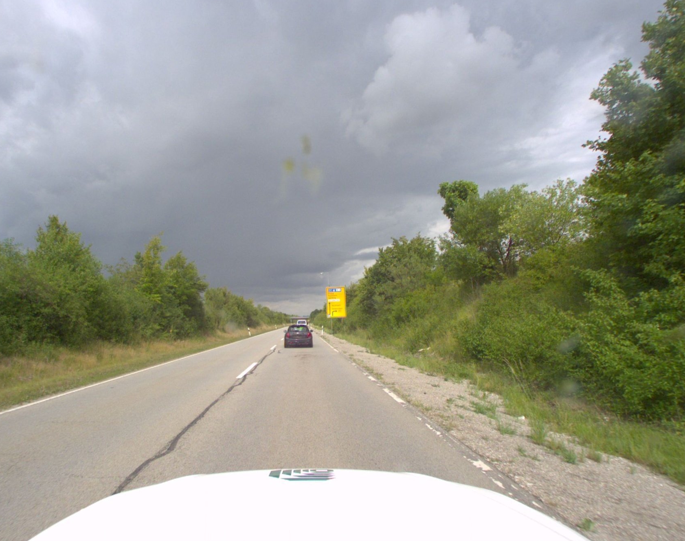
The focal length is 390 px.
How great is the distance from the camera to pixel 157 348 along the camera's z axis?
2309 cm

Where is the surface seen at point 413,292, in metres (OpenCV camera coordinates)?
(4.55, 1.58, 26.92)

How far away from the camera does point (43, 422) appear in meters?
5.48

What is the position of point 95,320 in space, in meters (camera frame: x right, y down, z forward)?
(-12.30, 2.39, 18.09)

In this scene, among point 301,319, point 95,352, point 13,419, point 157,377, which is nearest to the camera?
point 13,419

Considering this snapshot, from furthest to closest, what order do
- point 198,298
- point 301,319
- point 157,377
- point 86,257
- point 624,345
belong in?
point 301,319
point 198,298
point 86,257
point 157,377
point 624,345

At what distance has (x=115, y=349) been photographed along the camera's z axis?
18.7 metres

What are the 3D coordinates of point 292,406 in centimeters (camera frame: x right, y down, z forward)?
(-92, 241, 681)

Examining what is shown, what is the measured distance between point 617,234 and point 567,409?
4.58m

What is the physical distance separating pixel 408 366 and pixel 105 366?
11.8 meters

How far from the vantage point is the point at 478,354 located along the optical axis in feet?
43.3

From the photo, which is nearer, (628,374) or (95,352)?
(628,374)

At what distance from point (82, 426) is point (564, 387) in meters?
9.04

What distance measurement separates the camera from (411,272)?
2845 centimetres

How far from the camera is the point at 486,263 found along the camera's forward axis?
2100 centimetres

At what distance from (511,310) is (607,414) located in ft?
23.8

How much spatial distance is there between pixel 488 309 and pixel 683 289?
605cm

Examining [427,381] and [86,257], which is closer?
[427,381]

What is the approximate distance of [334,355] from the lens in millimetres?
17509

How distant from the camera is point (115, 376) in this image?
10904 mm

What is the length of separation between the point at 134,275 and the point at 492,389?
28607mm

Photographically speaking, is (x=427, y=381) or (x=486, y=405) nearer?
(x=486, y=405)

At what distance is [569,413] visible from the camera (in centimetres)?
687
